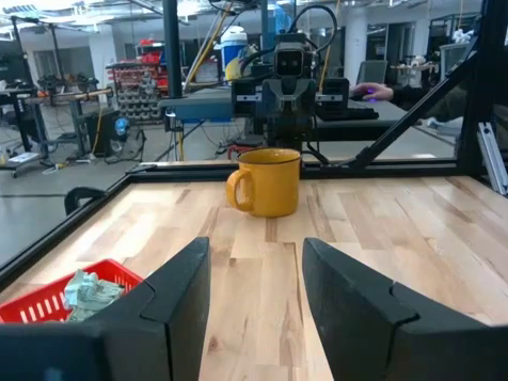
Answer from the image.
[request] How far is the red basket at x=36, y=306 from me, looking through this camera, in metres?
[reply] The depth is 0.339 metres.
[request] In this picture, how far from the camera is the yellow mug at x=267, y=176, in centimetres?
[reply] I'd estimate 55.2 centimetres.
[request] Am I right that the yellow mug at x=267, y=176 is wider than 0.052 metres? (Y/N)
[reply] Y
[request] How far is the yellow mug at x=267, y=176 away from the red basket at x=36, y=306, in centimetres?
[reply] About 35.8 centimetres.
